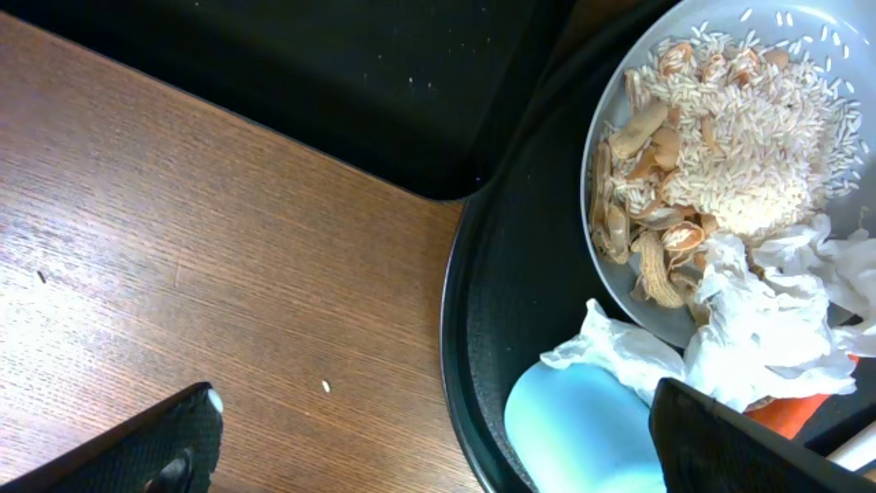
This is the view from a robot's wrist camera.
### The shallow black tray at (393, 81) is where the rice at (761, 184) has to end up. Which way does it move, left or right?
left

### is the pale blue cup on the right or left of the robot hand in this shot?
right

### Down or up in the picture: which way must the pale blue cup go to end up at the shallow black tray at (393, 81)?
up

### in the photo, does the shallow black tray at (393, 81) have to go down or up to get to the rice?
down

